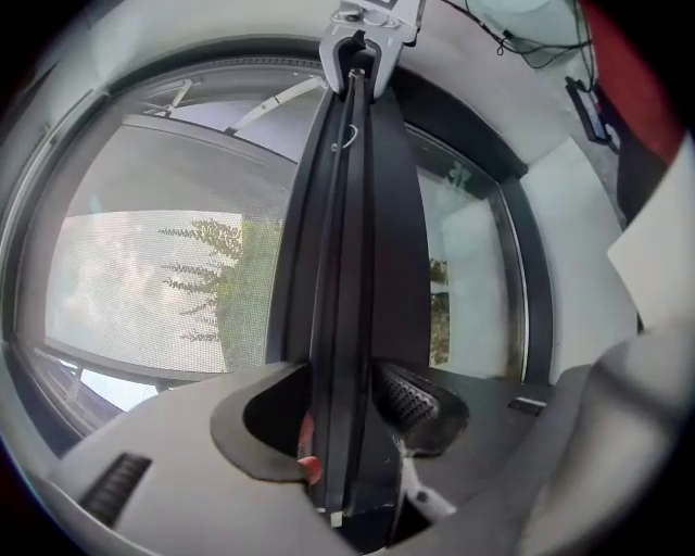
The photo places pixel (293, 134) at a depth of 42.4 cm.
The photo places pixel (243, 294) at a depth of 32.3 cm.
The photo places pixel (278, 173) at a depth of 44.1 cm.
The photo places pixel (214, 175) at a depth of 35.2 cm.
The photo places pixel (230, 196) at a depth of 37.0 cm.
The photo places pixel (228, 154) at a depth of 36.8 cm.
